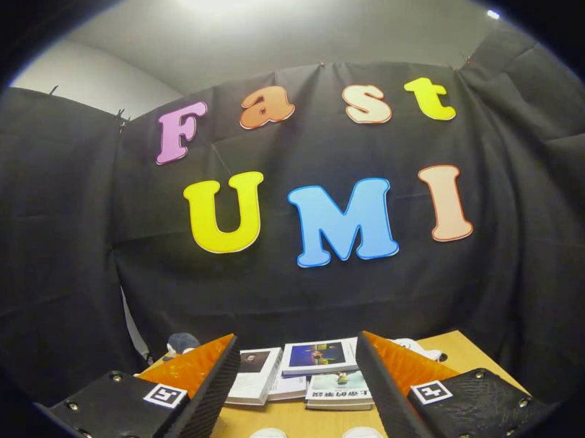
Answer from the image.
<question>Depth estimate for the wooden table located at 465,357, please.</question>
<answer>46.0cm</answer>
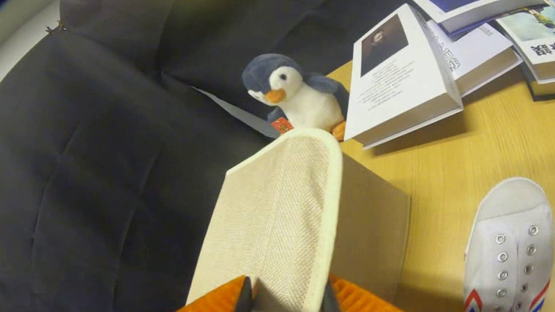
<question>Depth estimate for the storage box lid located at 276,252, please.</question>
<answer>13.8cm</answer>
